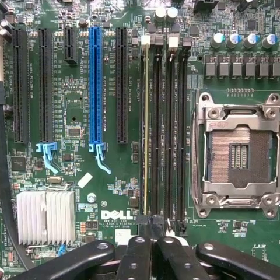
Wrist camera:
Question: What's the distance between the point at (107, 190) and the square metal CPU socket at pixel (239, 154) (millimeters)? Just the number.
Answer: 112

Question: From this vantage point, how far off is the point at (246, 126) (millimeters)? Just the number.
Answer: 186

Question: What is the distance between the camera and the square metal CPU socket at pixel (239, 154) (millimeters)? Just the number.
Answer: 187

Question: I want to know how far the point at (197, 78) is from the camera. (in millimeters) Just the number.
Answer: 186

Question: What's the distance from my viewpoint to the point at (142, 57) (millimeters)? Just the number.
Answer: 178

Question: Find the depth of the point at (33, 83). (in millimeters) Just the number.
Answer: 185

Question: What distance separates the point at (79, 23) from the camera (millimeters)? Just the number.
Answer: 181

